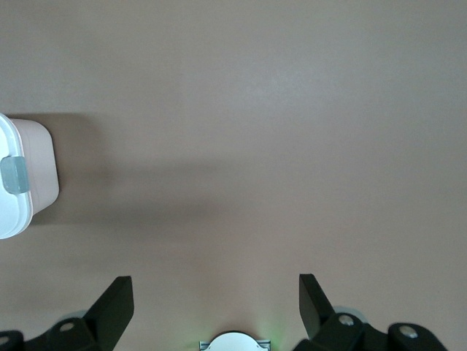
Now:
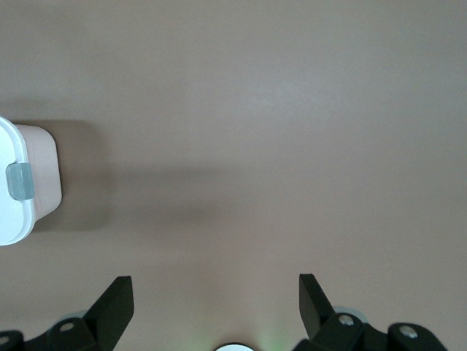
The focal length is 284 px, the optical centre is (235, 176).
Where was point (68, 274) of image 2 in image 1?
[67, 267]
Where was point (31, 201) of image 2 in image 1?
[26, 194]
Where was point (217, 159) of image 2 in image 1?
[213, 151]
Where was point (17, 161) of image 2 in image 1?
[11, 154]
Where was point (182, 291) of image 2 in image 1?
[180, 282]
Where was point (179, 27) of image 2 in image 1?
[171, 18]
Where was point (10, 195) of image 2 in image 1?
[5, 189]
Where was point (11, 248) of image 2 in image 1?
[7, 241]
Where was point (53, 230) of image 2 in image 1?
[51, 224]
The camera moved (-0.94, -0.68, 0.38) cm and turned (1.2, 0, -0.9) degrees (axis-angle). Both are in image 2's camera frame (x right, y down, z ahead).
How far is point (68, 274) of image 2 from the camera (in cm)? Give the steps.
Same point in image 1: (67, 267)
Lens distortion: small
Without the rotation = (67, 267) rotated by (-1.2, 0, 0.9) degrees = (64, 271)
Parallax in x = 64 - 68 = -4 px, too small to triangulate
Depth ≈ 68.6 cm
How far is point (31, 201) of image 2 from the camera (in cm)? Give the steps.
Same point in image 1: (26, 194)
Lens distortion: small
Without the rotation = (26, 194) rotated by (-1.2, 0, 0.9) degrees = (25, 197)
Parallax in x = 25 - 31 = -6 px, too small to triangulate
Depth ≈ 50.5 cm
